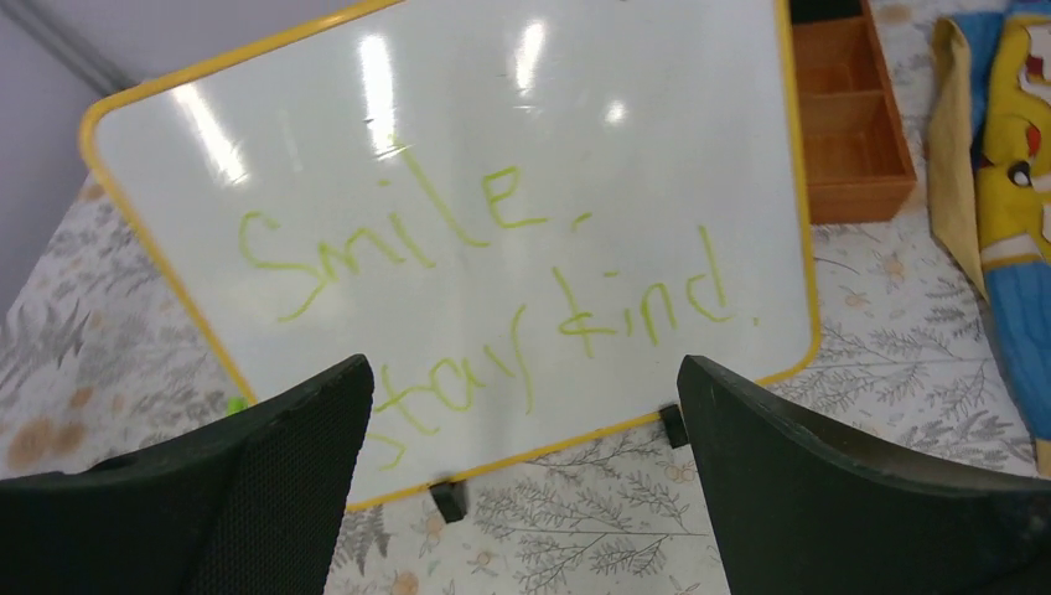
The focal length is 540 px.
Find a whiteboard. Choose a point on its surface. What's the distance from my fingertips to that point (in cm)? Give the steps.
Where the fingertips would meet: pixel (527, 369), depth: about 14.9 cm
Whiteboard: pixel (465, 189), depth: about 28.1 cm
Forward = object depth - fingertip depth = 28.1 - 14.9 = 13.2 cm
Right of the fingertips: about -3.3 cm
Down from the fingertips: about -7.8 cm
Distance = sqrt(forward^2 + right^2 + down^2) = sqrt(13.2^2 + (-3.3)^2 + (-7.8)^2) = 15.7 cm
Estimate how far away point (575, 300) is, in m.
0.312
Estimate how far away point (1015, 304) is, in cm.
34.1
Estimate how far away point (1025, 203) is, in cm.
35.9
